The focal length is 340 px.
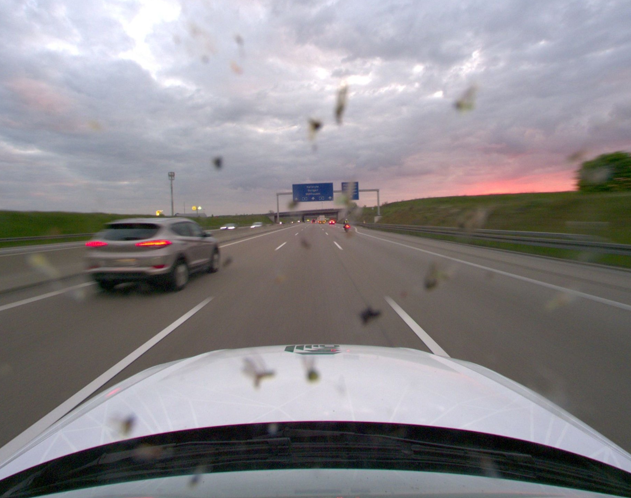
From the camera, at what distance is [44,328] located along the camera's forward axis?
15.7ft

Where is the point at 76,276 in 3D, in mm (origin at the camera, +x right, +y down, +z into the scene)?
(-3181, 347, 4419)

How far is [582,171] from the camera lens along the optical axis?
2032 inches

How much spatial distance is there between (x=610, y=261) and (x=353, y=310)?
9.93 m

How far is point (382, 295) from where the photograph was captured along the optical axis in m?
6.82

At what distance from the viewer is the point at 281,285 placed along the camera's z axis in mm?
7854

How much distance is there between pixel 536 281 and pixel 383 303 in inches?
174

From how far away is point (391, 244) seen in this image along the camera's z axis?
67.6 feet

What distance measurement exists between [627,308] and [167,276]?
817 centimetres

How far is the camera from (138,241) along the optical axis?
19.4 ft

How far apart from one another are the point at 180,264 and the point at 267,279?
225 cm

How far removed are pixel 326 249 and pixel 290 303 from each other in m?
11.4

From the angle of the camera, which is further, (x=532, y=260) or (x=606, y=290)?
(x=532, y=260)

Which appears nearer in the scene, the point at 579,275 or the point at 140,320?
the point at 140,320

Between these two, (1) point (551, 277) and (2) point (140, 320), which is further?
(1) point (551, 277)

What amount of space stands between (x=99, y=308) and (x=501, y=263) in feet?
37.3

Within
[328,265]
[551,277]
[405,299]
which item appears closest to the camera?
[405,299]

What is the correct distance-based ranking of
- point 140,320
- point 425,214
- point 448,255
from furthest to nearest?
point 425,214 → point 448,255 → point 140,320

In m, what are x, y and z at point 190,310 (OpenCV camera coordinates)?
(-2.16, 1.02, 5.84)

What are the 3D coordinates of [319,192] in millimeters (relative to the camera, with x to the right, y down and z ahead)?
(668, -12496, 73923)

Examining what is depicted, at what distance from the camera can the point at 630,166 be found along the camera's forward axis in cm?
4917

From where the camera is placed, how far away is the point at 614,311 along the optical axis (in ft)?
18.3

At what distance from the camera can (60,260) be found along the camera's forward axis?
4369 millimetres
